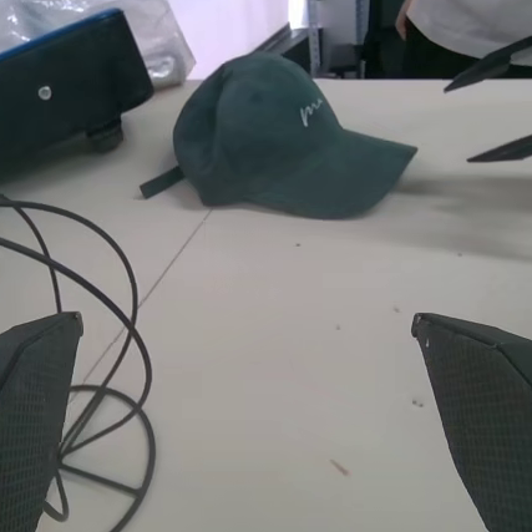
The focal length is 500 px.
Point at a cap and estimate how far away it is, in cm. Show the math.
Position in the image: (290, 140)
Endpoints: (176, 122), (416, 151)
Size in pixels = sqrt((416 - 176)^2 + (151 - 122)^2) = 242 px
Real size: about 25.1 cm
Distance = focal length * real size / size in pixels = 500 * 25.1 / 242 = 51.9 cm
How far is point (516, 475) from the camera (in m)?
0.071
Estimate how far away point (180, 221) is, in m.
0.497
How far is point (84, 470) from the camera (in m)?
0.298
